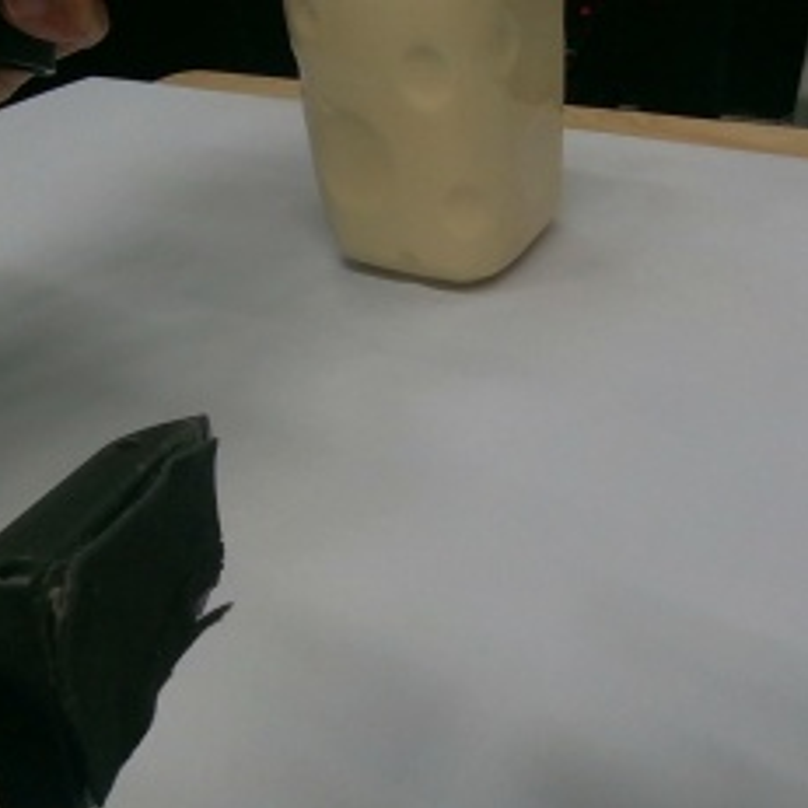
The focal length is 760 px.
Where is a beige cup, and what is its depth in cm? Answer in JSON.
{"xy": [431, 75], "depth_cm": 24.5}
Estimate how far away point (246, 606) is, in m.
0.19
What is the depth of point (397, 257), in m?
0.30
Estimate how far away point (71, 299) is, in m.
0.33
